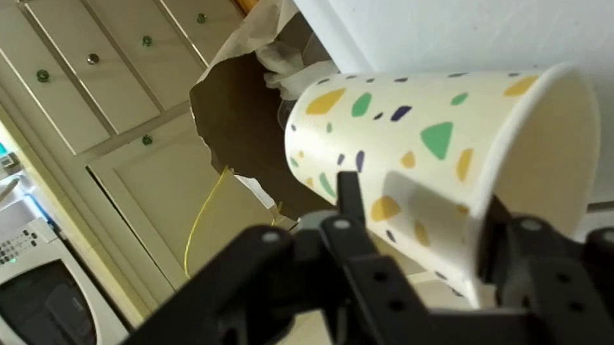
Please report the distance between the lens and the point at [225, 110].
In this image, the depth of the point at [225, 110] is roughly 0.527 m.

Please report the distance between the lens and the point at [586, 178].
In this image, the depth of the point at [586, 178] is roughly 0.175 m.

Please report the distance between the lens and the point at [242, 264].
In this image, the depth of the point at [242, 264] is roughly 0.109 m.

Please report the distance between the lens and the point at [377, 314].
In this image, the depth of the point at [377, 314] is roughly 0.086 m.

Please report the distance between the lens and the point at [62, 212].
In this image, the depth of the point at [62, 212] is roughly 1.303 m.

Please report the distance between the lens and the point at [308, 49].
In this image, the depth of the point at [308, 49] is roughly 0.493 m.

